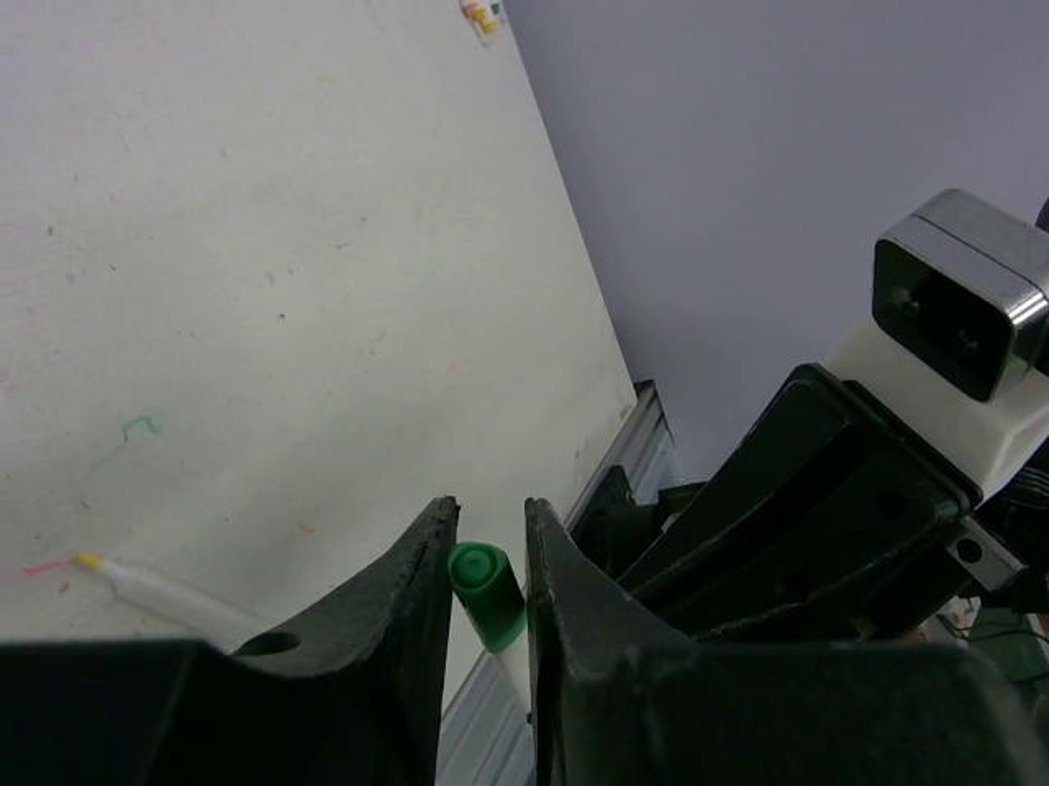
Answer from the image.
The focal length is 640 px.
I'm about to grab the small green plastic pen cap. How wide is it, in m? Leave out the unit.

0.012

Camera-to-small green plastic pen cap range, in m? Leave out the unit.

0.130

